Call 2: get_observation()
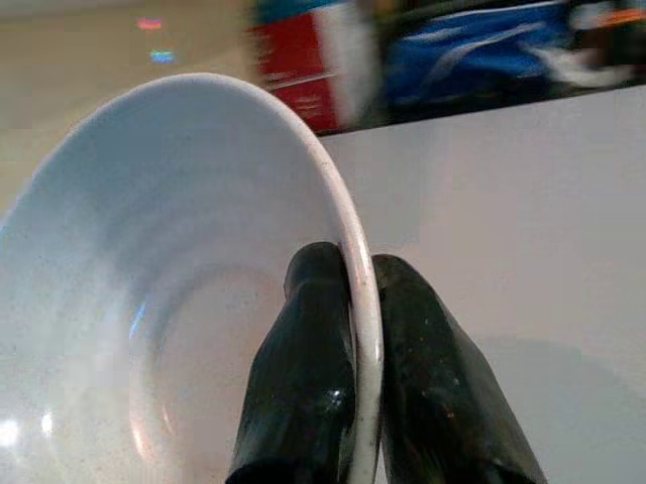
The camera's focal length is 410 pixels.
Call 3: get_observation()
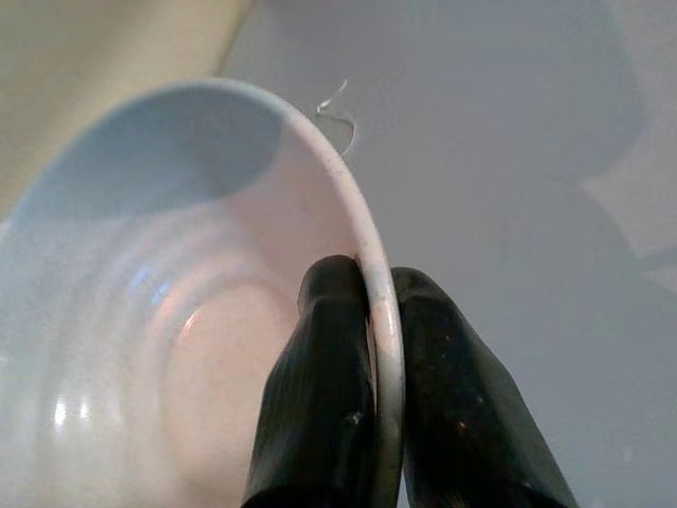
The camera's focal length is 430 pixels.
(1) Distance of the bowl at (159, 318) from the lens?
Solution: roughly 15.8cm
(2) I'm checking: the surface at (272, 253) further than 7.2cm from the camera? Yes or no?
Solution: yes
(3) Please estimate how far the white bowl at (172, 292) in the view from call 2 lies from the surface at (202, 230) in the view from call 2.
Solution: roughly 2.7cm
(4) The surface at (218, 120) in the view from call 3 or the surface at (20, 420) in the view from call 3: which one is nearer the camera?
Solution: the surface at (218, 120) in the view from call 3
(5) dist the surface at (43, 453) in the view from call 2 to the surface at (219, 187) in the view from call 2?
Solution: roughly 10.5cm
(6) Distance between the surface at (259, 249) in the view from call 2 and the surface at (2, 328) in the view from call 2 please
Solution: roughly 9.3cm
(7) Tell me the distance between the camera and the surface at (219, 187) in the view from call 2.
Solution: roughly 13.4cm
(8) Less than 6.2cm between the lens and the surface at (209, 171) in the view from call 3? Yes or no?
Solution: no
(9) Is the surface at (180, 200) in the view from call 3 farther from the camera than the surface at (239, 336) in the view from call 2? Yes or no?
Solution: yes
